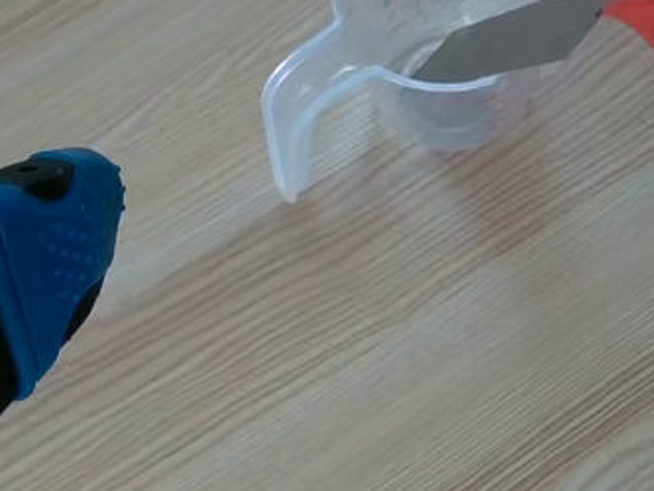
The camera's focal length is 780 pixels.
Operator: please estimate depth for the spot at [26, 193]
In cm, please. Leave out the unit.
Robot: 9.5
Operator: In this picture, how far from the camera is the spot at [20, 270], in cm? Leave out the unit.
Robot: 9.5
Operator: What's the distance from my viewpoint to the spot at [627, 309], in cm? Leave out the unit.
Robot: 33.2
